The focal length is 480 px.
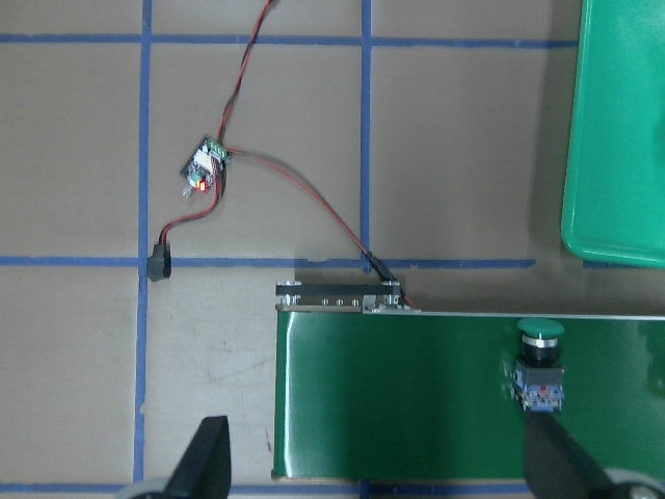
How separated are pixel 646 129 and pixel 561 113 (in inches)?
3.75

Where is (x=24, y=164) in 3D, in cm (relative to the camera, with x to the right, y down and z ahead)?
(-33.4, -9.3, 51.7)

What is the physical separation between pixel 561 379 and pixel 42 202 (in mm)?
550

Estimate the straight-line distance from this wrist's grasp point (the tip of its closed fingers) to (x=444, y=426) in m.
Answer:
0.31

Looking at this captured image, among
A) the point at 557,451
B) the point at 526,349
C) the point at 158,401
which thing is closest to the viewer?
the point at 557,451

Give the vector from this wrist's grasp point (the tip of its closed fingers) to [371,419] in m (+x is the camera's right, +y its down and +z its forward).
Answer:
(0.021, 0.096, 0.280)

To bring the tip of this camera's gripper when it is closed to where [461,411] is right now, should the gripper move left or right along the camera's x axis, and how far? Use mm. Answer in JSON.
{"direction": "right", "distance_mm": 104}

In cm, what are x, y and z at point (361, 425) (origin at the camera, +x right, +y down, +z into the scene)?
(2.4, 15.9, 44.0)

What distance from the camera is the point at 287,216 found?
0.52 meters

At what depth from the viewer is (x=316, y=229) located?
520 mm

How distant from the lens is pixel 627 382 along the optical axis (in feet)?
1.48

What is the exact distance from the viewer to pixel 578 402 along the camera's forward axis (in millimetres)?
447

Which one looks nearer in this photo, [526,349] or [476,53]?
[526,349]

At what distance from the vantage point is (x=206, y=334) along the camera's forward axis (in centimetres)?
51.5

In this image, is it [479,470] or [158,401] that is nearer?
[479,470]

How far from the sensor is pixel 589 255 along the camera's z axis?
1.631ft

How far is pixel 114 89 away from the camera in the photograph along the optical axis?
520mm

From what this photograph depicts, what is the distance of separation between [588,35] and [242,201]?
0.41 m

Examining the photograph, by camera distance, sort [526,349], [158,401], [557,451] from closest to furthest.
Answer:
[557,451], [526,349], [158,401]

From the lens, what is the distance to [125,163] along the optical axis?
0.52m

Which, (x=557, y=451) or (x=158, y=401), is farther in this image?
(x=158, y=401)

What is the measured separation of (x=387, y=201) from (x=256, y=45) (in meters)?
0.22

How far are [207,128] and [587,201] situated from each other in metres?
0.42

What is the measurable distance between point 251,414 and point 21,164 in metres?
0.36

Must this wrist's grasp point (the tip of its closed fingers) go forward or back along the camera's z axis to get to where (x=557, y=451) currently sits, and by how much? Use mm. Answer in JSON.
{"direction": "back", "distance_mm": 39}

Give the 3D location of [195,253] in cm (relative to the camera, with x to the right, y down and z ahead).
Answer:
(-15.0, 0.2, 51.7)

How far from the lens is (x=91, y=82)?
52.0cm
